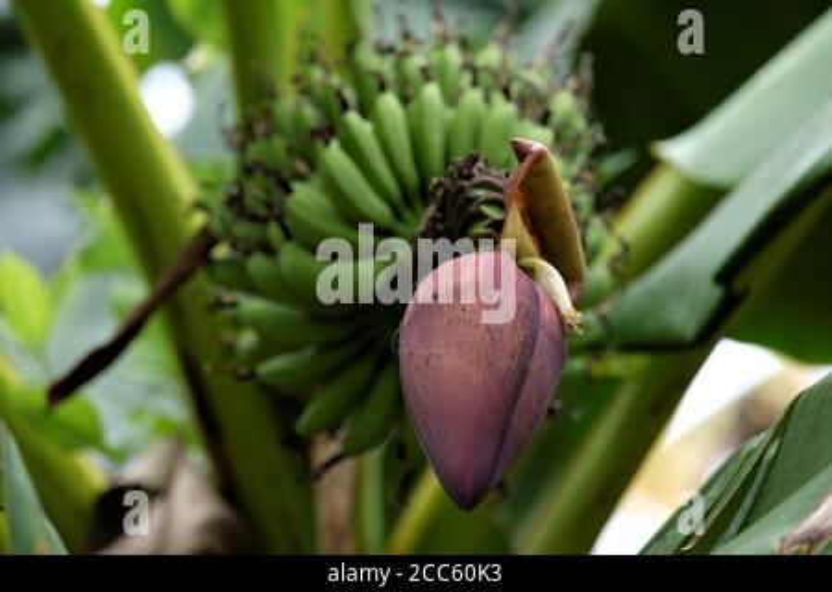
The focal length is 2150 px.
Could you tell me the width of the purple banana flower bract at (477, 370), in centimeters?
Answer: 12.5 cm
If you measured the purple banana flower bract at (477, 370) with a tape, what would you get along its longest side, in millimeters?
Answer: 200 mm
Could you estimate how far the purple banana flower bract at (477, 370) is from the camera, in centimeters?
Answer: 166.3 cm
